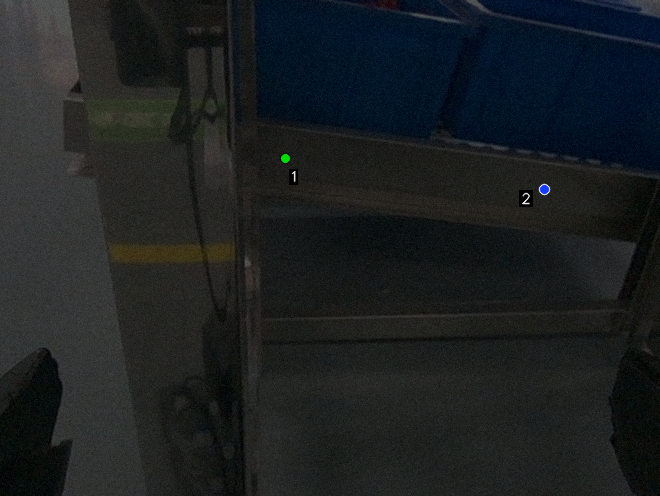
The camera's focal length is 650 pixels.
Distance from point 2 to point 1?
357 millimetres
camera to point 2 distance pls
896 millimetres
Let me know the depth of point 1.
830 millimetres
